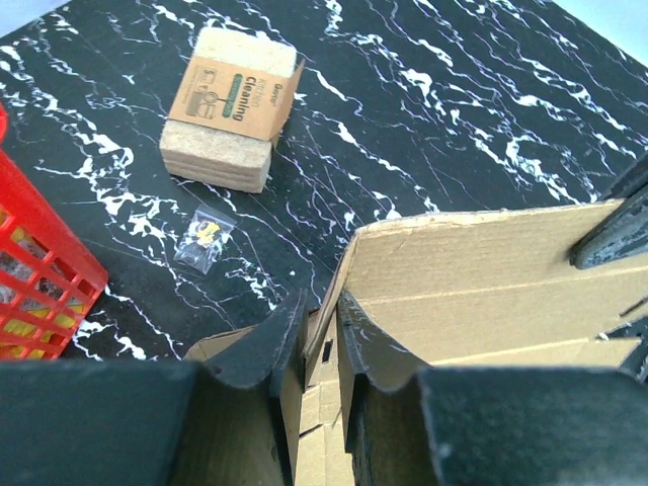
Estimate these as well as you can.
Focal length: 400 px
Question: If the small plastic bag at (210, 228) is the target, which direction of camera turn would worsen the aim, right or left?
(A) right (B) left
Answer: (A)

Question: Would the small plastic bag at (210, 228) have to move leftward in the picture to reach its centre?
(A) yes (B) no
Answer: (B)

